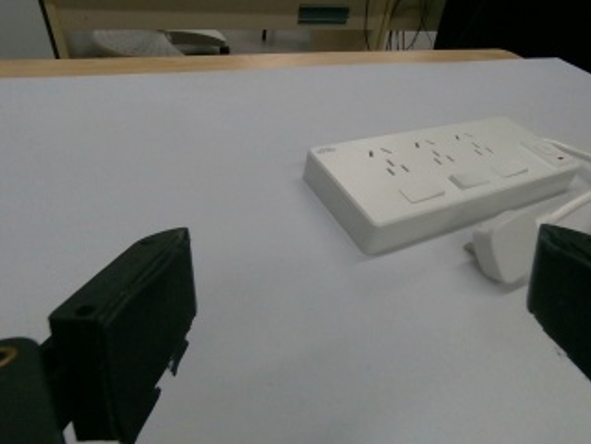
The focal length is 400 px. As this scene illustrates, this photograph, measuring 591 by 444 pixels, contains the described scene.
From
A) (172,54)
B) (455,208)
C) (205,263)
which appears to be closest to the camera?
(205,263)

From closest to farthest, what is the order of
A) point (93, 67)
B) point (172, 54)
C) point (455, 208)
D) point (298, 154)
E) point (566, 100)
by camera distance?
point (455, 208) → point (298, 154) → point (93, 67) → point (566, 100) → point (172, 54)

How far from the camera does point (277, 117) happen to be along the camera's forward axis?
1.183 ft

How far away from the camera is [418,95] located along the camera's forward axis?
1.438 ft

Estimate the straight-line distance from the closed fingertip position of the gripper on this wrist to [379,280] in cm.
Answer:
12.3

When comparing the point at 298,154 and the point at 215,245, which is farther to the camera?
the point at 298,154

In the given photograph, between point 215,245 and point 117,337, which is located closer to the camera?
point 117,337

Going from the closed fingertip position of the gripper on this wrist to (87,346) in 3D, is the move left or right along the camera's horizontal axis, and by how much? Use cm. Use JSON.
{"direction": "left", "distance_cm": 4.8}

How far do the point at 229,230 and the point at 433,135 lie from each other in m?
0.18

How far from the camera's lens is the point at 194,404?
167 millimetres

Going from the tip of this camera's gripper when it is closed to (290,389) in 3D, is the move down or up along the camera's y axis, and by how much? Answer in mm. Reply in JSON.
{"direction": "down", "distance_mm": 66}

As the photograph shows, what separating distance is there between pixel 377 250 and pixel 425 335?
60mm

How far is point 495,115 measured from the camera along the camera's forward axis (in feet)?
1.39

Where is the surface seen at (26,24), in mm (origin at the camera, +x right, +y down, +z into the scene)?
(-754, -554, 1164)

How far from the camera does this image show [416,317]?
0.695 feet

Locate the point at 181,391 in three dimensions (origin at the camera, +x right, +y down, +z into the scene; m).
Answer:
(-0.047, 0.071, 0.171)

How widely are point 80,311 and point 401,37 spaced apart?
1.72 m

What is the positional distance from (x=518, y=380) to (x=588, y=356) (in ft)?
0.45

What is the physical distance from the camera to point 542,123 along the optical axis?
1.395 ft

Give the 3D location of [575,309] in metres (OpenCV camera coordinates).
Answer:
(0.055, 0.017, 0.076)

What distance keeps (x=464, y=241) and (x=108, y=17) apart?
139.6 cm

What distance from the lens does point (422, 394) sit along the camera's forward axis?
0.588 ft

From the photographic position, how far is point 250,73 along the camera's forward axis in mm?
427

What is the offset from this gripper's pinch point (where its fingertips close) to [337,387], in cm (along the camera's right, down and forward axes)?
(0.3, 6.7, 6.6)

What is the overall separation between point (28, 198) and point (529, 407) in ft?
0.96

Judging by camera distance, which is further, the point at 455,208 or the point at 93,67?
the point at 93,67

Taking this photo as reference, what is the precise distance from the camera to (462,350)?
199 millimetres
